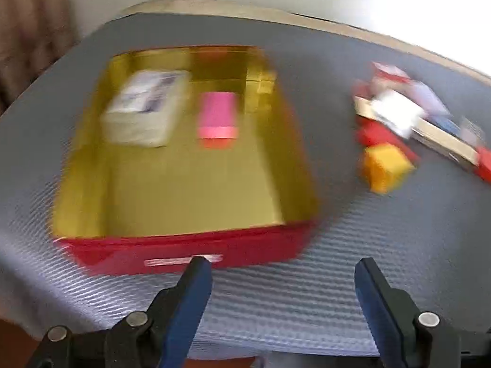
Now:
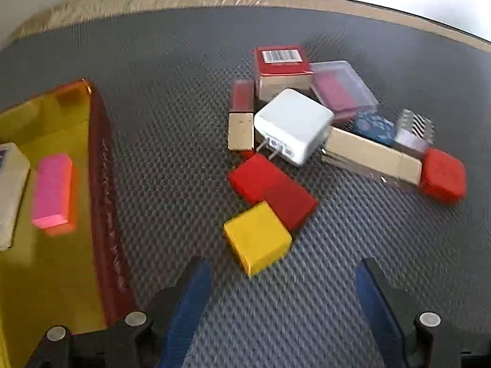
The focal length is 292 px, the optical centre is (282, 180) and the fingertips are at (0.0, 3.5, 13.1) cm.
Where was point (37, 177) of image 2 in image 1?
[201, 103]
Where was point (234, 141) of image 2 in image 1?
[361, 112]
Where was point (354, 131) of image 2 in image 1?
[435, 124]
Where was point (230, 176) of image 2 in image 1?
[358, 133]
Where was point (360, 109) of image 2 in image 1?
[437, 112]
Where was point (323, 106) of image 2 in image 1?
[416, 104]
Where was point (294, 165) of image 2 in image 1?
[399, 136]
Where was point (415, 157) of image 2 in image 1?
[473, 148]
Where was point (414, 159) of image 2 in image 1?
[472, 149]
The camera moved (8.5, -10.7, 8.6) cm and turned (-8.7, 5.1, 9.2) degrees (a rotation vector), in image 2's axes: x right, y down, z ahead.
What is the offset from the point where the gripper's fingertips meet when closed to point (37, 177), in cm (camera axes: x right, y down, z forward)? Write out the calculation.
Match in image 1: (201, 103)
Lens distortion: too large to triangulate
Depth: about 18.4 cm
Right of the camera: about -21.0 cm
Down from the camera: about -0.3 cm
From the fingertips = (right, down, depth) - fingertips = (-21.0, -0.3, 18.4) - (0.0, 3.5, 13.1) = (-21.0, -3.8, 5.3) cm
Would the fingertips close on that exact spot? no
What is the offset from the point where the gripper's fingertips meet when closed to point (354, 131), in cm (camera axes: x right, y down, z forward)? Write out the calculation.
Match in image 1: (435, 124)
Lens distortion: too large to triangulate
Depth: about 24.2 cm
Right of the camera: about 6.2 cm
Down from the camera: about -4.2 cm
From the fingertips = (right, down, depth) - fingertips = (6.2, -4.2, 24.2) - (0.0, 3.5, 13.1) = (6.2, -7.7, 11.1) cm
Would the fingertips close on that exact spot? no
